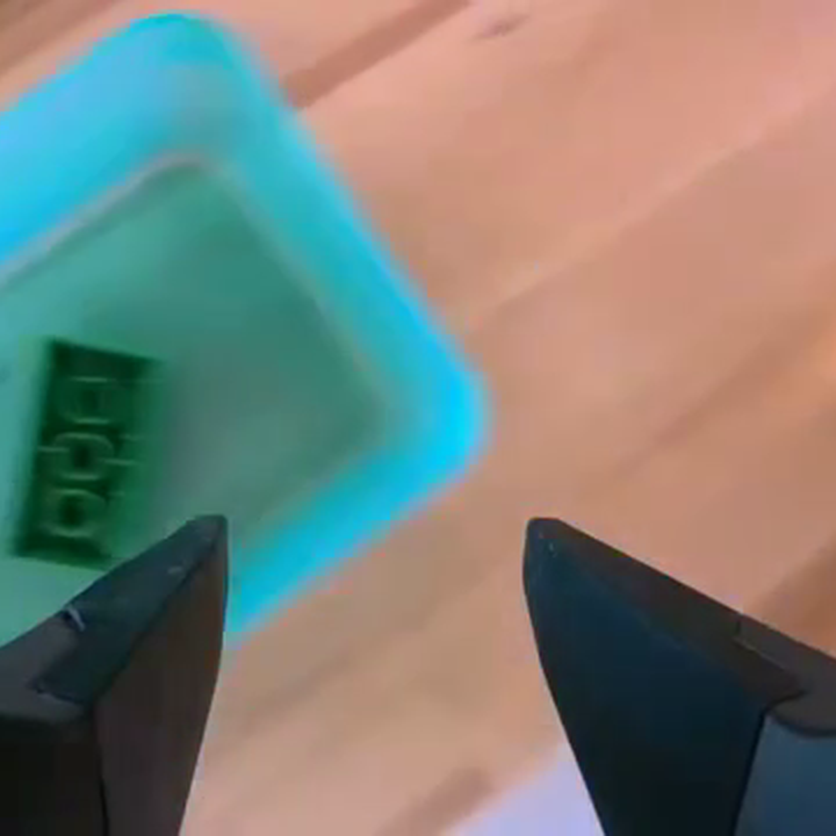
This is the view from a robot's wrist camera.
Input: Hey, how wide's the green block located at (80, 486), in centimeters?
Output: Probably around 3 cm.
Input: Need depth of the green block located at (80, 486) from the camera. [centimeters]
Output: Around 22 cm.
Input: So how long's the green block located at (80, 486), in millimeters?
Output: Somewhere around 63 mm.
